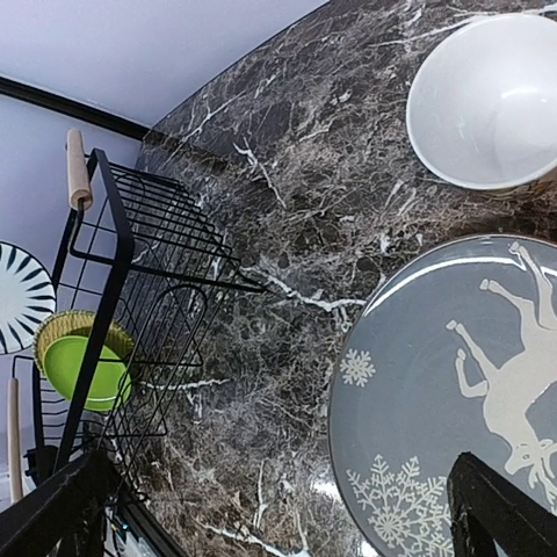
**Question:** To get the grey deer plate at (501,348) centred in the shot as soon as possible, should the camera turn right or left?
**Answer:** right

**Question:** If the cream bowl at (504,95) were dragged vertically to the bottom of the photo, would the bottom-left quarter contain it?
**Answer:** no

